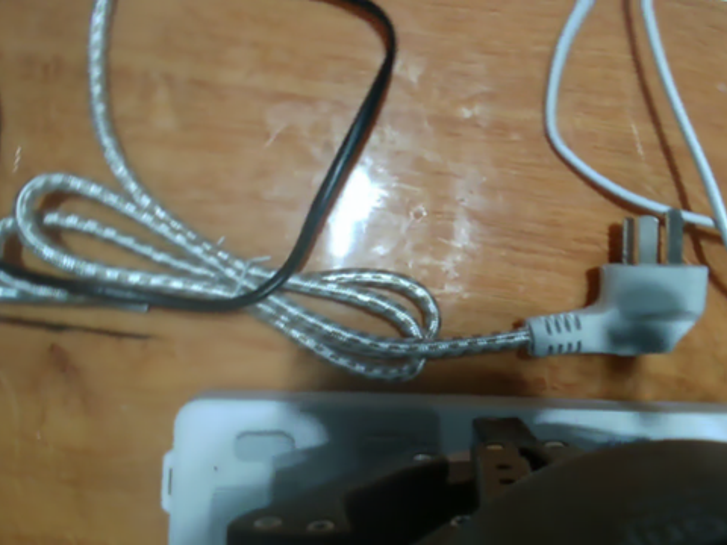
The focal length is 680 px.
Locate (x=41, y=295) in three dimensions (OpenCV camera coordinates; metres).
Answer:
(-0.112, 0.008, 0.242)

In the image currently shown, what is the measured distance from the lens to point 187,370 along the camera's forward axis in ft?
0.874

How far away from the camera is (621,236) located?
0.272 meters

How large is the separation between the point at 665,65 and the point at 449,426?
0.511 ft

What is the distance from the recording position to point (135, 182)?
25.8 centimetres

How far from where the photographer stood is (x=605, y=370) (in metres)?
0.270

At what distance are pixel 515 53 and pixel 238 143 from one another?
11.6cm

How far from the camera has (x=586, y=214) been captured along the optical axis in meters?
0.272

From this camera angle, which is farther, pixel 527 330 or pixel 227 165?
pixel 227 165

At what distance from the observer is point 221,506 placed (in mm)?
235

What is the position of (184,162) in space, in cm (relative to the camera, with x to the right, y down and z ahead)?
(-7.0, -4.3, 26.9)

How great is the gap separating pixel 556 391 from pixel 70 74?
22.6 cm

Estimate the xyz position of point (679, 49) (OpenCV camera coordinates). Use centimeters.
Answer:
(12.7, -9.0, 27.4)

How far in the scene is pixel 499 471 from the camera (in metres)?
0.122

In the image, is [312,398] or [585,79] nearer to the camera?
[312,398]

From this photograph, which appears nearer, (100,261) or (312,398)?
(312,398)

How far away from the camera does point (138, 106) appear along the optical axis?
26.9 cm

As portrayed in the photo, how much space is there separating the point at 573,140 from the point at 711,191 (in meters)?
0.055

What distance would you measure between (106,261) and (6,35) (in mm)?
96

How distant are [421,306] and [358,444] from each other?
0.057 meters

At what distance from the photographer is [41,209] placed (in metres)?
0.263
